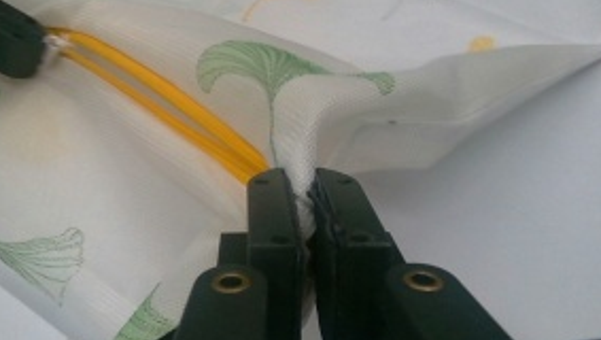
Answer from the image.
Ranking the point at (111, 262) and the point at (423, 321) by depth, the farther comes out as the point at (111, 262).
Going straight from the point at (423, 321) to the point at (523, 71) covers 200 millimetres.
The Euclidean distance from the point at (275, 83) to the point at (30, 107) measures 129 millimetres.
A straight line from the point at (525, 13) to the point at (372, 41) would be 99 millimetres long.
